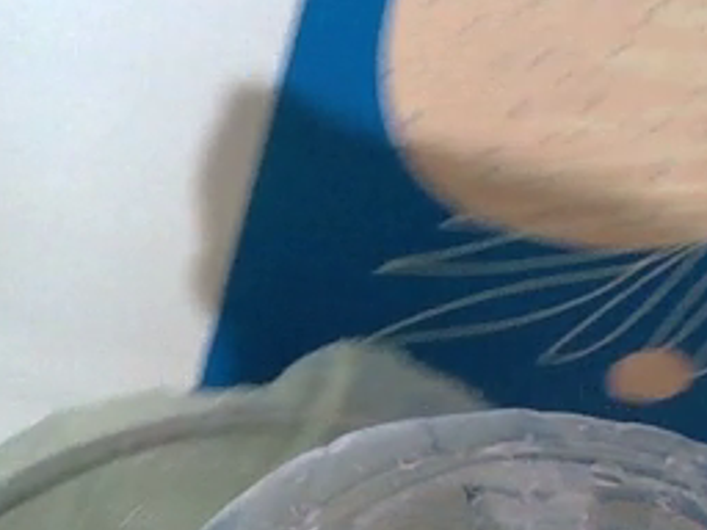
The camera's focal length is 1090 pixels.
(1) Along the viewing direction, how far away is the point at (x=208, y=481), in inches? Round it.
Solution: 12 inches
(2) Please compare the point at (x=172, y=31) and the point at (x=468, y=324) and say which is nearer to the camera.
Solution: The point at (x=172, y=31)
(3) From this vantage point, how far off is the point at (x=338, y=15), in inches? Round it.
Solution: 15 inches
